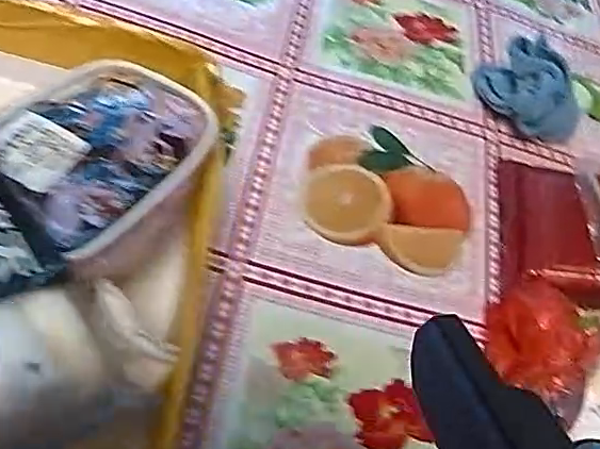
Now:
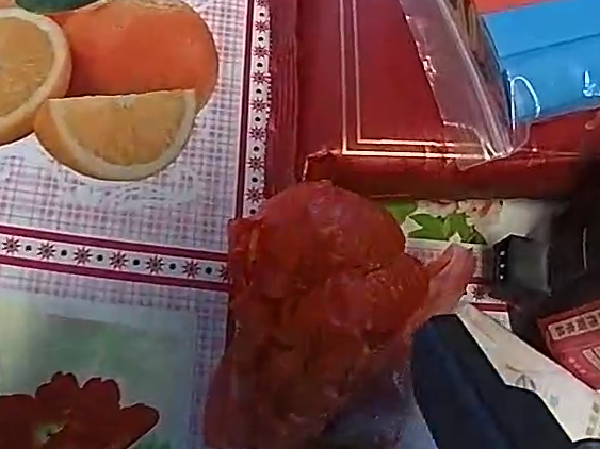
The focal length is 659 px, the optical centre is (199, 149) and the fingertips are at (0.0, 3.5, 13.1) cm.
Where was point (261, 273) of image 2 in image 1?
[508, 333]
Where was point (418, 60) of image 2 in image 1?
[585, 224]
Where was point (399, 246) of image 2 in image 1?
[577, 323]
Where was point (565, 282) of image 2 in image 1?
out of view
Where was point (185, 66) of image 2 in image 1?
[456, 216]
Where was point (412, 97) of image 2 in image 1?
[581, 244]
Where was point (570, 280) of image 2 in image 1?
out of view
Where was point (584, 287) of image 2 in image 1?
out of view
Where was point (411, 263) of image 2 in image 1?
[581, 334]
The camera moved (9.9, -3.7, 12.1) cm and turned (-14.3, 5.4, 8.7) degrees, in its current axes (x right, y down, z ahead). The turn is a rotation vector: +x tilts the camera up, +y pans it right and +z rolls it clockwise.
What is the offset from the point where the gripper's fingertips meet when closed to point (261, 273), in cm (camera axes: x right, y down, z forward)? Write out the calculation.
In image 1: (508, 333)
Lens distortion: too large to triangulate
Estimated depth ≈ 15.1 cm
Right of the camera = (x − centre x) × depth / focal length = (261 − 199) × 15.1 / 659 = 1.4 cm
Down from the camera = (y − centre y) × depth / focal length = (273 − 149) × 15.1 / 659 = 2.8 cm
Offset = (right, down, depth) − fingertips = (1.4, 2.8, 15.1) − (0.0, 3.5, 13.1) = (1.4, -0.7, 2.0) cm
Between the fingers? no
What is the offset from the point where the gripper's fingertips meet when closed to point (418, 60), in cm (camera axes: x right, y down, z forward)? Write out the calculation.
In image 1: (585, 224)
Lens distortion: too large to triangulate
Estimated depth ≈ 17.7 cm
Right of the camera ≈ 6.1 cm
Down from the camera ≈ -2.5 cm
Offset = (right, down, depth) − fingertips = (6.1, -2.5, 17.7) − (0.0, 3.5, 13.1) = (6.1, -6.0, 4.6) cm
Between the fingers? no
